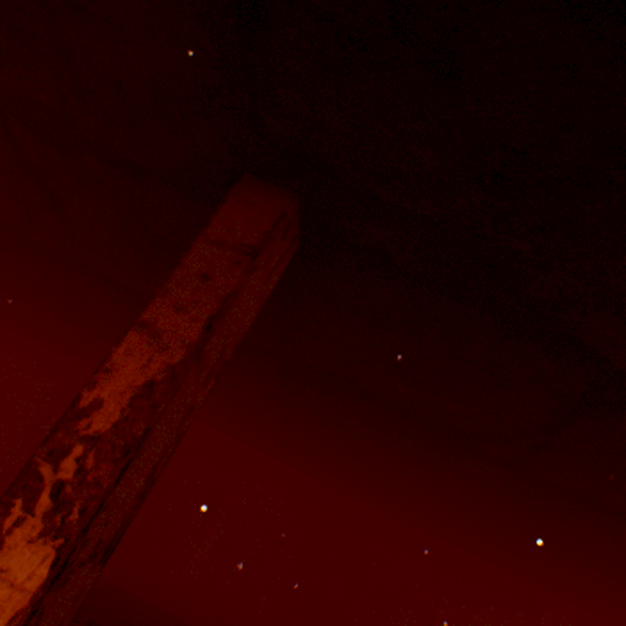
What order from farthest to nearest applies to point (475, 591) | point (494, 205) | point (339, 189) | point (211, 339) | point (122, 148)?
point (475, 591)
point (122, 148)
point (339, 189)
point (211, 339)
point (494, 205)

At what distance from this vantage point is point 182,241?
16.1 feet

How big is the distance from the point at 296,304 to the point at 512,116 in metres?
3.26

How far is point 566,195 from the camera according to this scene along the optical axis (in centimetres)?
220

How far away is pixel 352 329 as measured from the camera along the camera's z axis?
16.3 ft

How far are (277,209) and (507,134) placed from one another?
5.61 ft

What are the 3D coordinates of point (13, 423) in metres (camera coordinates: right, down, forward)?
(-5.18, 1.85, 10.79)

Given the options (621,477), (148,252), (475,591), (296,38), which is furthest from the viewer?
(475,591)

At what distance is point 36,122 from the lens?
437cm

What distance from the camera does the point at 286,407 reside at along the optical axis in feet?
24.9

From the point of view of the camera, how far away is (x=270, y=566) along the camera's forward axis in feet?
32.2

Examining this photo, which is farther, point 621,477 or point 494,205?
point 621,477

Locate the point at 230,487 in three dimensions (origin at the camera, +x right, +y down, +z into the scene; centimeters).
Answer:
(-134, 292, 1033)

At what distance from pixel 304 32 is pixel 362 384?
4.22 metres

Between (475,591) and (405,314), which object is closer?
(405,314)

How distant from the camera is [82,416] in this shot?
2905 millimetres

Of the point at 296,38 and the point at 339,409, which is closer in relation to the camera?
the point at 296,38

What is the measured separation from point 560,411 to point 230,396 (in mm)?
5045

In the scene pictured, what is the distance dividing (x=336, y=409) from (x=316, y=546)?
13.8 feet

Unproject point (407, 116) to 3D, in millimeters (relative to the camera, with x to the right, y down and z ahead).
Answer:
(390, -806, 2231)

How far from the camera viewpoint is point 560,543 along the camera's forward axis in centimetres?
714

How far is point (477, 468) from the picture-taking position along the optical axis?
6234 mm

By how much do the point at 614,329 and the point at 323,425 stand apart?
4895mm
